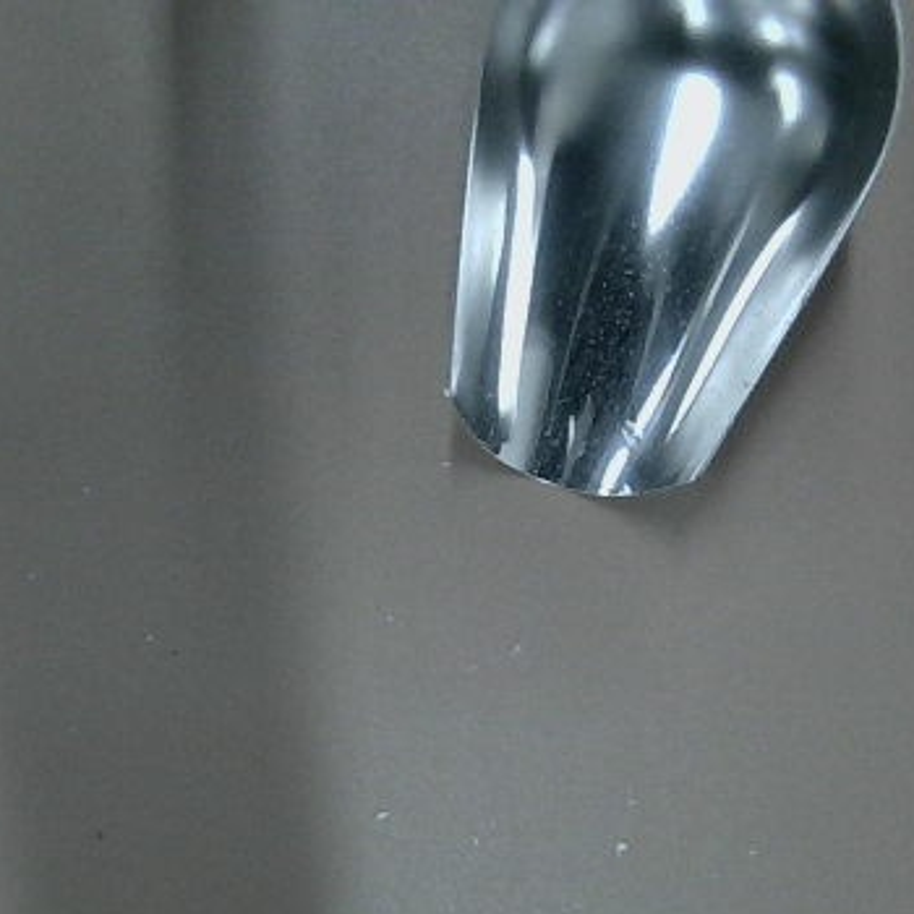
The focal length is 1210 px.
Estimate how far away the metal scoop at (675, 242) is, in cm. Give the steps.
Actual size ≈ 9.2 cm
Endpoints: (460, 222), (837, 257)
Size in the image = √((837 − 460)² + (257 − 222)²) = 379 px
Depth = focal length × actual size ÷ size in the image = 1210 × 9.2 ÷ 379 = 29.4 cm
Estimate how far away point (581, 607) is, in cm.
32.9
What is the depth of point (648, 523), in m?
0.326
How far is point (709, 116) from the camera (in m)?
0.288
